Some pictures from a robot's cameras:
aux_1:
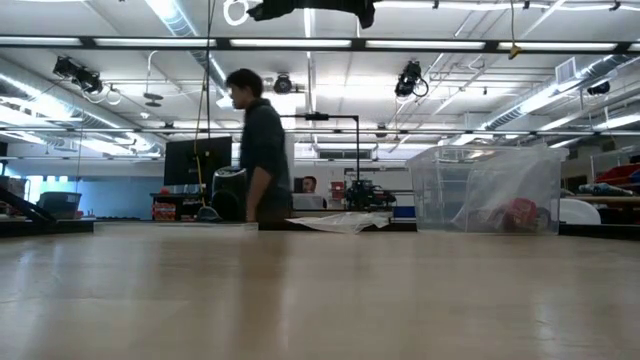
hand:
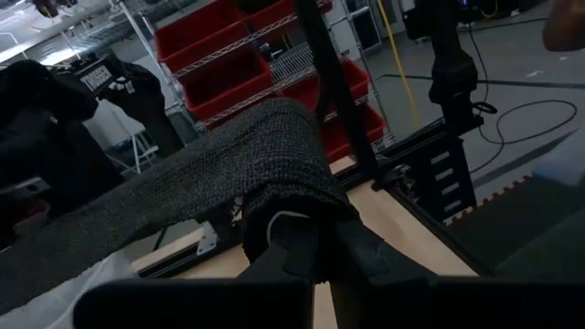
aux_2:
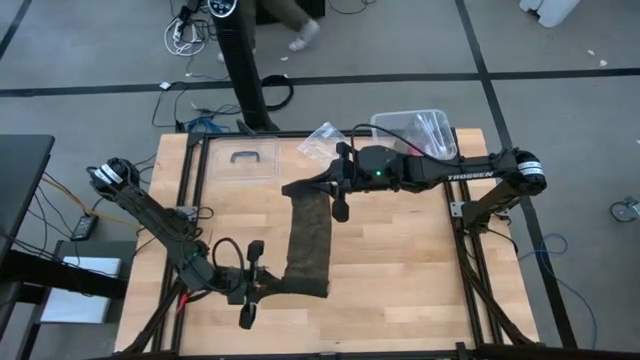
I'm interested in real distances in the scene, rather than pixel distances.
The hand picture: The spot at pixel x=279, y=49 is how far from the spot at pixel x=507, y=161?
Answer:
Best guess: 1.61 meters.
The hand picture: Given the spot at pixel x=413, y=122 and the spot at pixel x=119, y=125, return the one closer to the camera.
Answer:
Should be the spot at pixel x=413, y=122.
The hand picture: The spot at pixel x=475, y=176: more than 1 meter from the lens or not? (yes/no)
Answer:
Yes.
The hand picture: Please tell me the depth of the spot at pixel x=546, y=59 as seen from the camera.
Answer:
Maybe 2.74 meters.
